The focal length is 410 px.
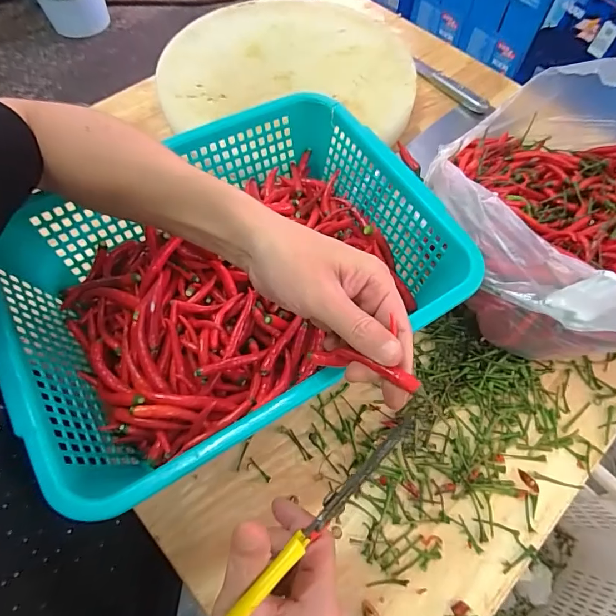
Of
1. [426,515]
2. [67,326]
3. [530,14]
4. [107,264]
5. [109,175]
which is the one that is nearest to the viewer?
[109,175]

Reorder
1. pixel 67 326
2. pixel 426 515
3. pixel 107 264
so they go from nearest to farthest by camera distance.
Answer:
pixel 426 515 → pixel 67 326 → pixel 107 264

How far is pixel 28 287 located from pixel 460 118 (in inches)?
24.00

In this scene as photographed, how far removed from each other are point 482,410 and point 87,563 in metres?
0.364

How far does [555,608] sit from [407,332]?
1.064 metres

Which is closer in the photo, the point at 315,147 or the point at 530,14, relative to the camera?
the point at 315,147

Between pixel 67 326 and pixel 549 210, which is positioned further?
pixel 549 210

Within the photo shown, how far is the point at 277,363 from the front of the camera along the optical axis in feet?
1.314

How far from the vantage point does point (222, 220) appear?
0.291 m

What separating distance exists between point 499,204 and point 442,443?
239mm

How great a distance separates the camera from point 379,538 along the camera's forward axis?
1.195 ft

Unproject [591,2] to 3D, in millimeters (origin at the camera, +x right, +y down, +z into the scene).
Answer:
(711, -765, 994)

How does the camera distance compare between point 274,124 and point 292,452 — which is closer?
point 292,452

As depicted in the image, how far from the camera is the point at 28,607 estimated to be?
10.00 inches

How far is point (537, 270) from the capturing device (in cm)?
35.9

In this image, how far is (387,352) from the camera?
249mm

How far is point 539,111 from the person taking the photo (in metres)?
0.524

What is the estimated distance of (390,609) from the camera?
340mm

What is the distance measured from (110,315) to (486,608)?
43.3 cm

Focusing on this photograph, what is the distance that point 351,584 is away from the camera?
13.74 inches

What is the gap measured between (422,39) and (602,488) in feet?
3.109

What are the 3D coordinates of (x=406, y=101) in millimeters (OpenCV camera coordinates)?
(139, -291, 570)

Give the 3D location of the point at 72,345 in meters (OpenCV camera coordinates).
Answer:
(-0.228, 0.036, 0.409)
